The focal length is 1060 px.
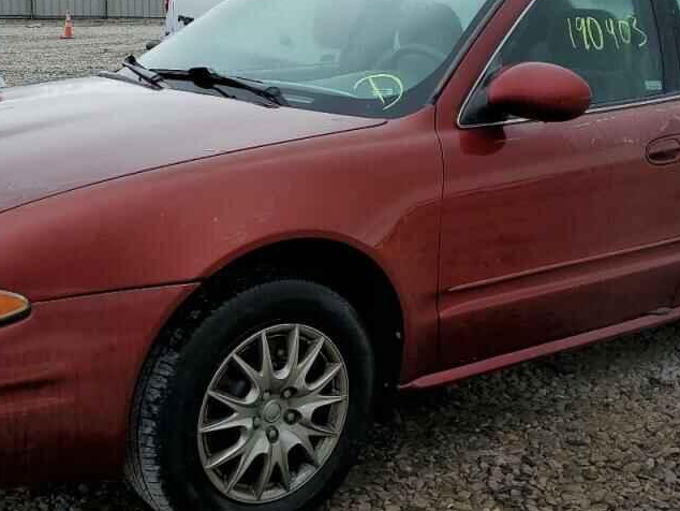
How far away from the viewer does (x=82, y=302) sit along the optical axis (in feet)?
7.55

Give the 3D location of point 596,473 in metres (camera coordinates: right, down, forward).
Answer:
(0.78, 0.66, 3.25)

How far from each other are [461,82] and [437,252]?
51 cm

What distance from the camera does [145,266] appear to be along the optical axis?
2.37 m

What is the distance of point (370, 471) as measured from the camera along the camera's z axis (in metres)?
3.18

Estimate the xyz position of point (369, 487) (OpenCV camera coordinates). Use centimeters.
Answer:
(8, 67, 309)

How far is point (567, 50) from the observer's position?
11.0 feet

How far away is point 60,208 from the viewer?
7.68 feet

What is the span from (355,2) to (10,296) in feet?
5.68

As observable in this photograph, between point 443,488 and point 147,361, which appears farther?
point 443,488

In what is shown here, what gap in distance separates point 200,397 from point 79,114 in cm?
95

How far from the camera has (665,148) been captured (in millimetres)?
3480

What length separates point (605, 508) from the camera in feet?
10.00

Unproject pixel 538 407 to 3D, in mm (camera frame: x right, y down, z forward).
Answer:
(688, 526, 3703)

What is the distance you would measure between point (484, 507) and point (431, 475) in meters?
0.22

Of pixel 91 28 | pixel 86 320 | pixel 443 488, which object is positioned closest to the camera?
pixel 86 320

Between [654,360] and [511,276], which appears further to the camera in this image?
[654,360]

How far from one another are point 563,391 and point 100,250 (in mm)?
2091

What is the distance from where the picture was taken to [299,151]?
2.70m

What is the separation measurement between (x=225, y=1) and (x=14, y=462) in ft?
7.24

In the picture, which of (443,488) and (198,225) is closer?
(198,225)

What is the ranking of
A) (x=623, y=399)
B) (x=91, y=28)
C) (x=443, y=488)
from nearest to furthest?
(x=443, y=488), (x=623, y=399), (x=91, y=28)

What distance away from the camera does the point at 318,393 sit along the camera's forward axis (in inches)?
108
